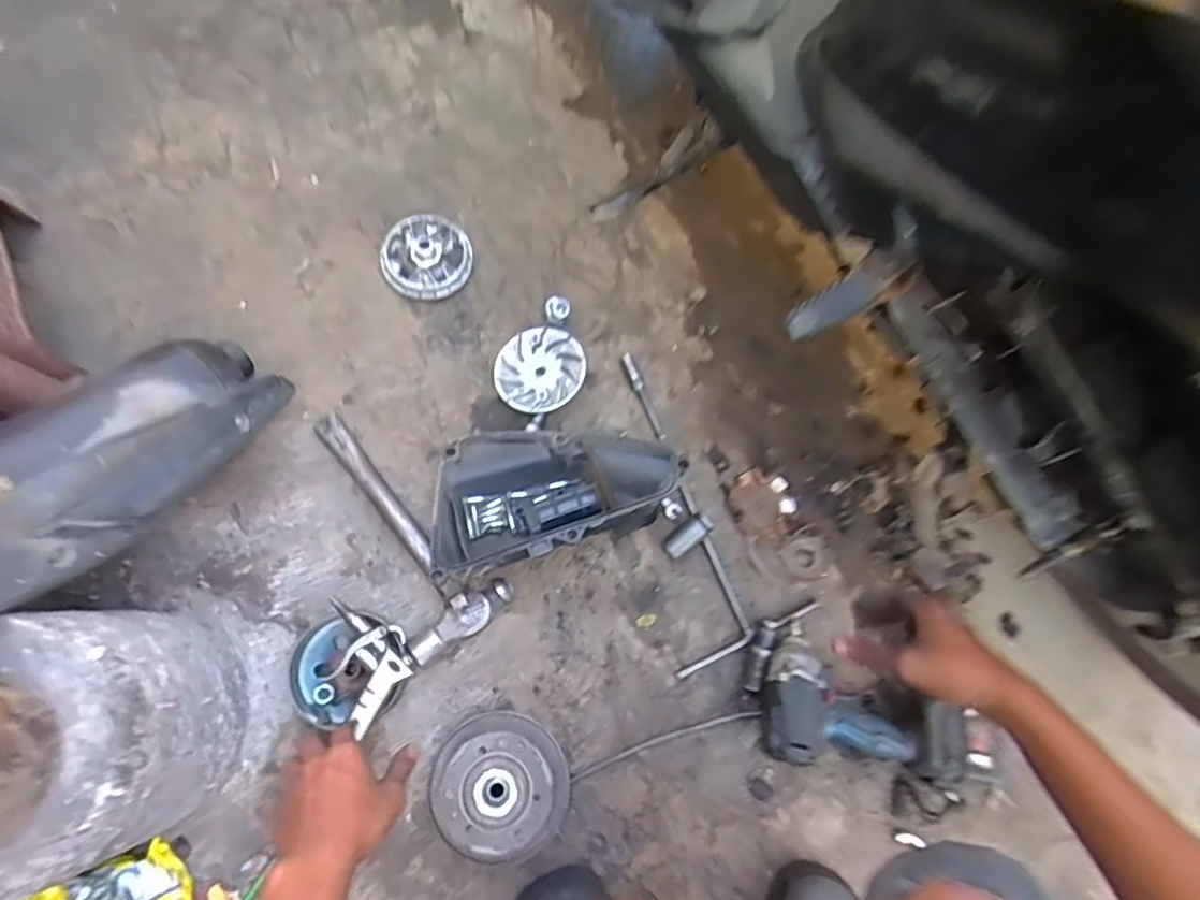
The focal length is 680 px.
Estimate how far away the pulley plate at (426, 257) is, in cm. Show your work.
Endpoints: (378, 257), (473, 257)
Actual span ≈ 11.9 cm
Apparent span = 473 − 378 = 95 px
Distance from the camera = focal length × actual span / apparent span = 680 × 11.9 / 95 = 85.2 cm
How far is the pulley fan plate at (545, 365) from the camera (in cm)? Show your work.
Endpoints: (492, 369), (587, 369)
Actual span ≈ 11.6 cm
Apparent span = 587 − 492 = 95 px
Distance from the camera = focal length × actual span / apparent span = 680 × 11.6 / 95 = 83.0 cm
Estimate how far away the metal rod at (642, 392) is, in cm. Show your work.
Endpoints: (624, 353), (663, 442)
Actual span ≈ 12.0 cm
Apparent span = √((663 − 624)² + (442 − 353)²) = 97 px
Distance from the camera = focal length × actual span / apparent span = 680 × 12.0 / 97 = 84.1 cm
